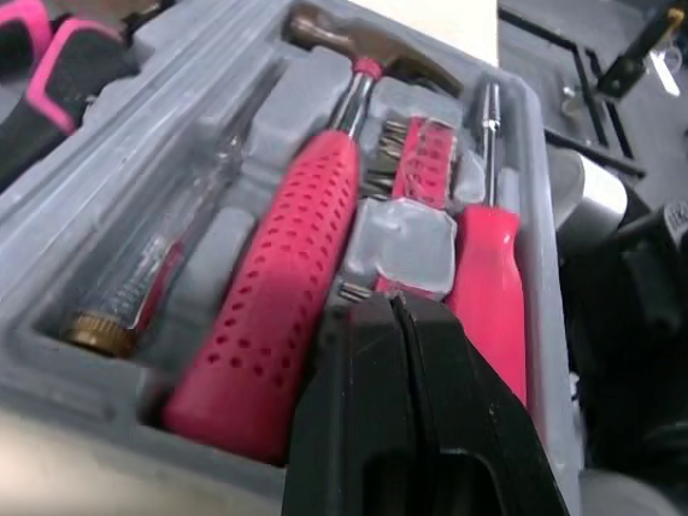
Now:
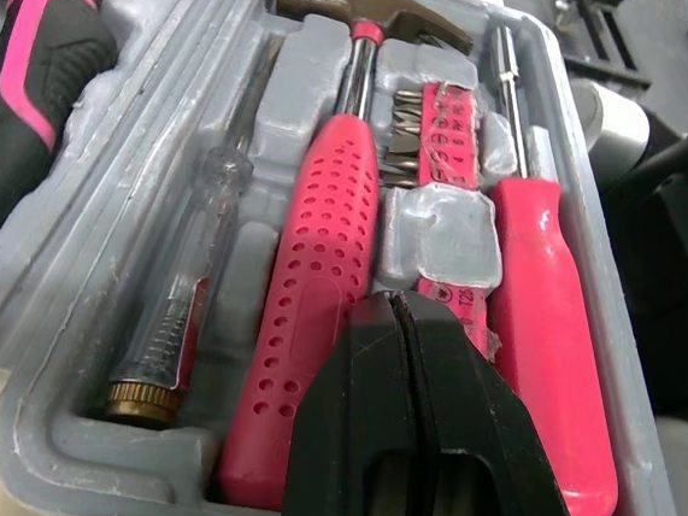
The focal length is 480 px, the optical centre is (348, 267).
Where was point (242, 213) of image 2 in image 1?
[224, 200]
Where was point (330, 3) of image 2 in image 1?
[338, 40]
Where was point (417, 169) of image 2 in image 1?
[392, 186]
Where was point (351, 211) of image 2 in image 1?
[326, 208]
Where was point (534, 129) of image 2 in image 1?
[506, 171]
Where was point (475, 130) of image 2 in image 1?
[451, 162]
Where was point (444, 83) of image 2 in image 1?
[429, 119]
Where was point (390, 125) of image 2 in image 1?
[375, 148]
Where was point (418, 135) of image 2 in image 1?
[398, 159]
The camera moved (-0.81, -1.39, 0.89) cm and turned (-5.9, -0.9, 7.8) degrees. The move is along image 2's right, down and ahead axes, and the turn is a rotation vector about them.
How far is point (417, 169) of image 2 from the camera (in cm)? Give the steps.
Same point in image 1: (392, 186)
Lens distortion: small
Without the rotation = (392, 186) rotated by (5.9, 0.9, -7.8) degrees = (386, 128)
Parallax in y = 128 - 169 = -41 px
Pixels from centre = 128 - 267 = -139 px
Depth = (focal length * move down - pixels from centre * move ahead) / parallax = (480 * (-1.39) - (-139) * 0.89) / (-41) = (-667.2 - (-123.71)) / (-41) = -543.49 / (-41) = 13.3 cm
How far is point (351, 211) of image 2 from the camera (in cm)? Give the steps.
Same point in image 1: (326, 208)
Lens distortion: small
Without the rotation = (326, 208) rotated by (5.9, 0.9, -7.8) degrees = (322, 160)
Parallax in y = 160 - 211 = -51 px
Pixels from centre = 160 - 267 = -107 px
Depth = (focal length * move down - pixels from centre * move ahead) / parallax = (480 * (-1.39) - (-107) * 0.89) / (-51) = (-667.2 - (-95.23)) / (-51) = -571.97 / (-51) = 11.2 cm
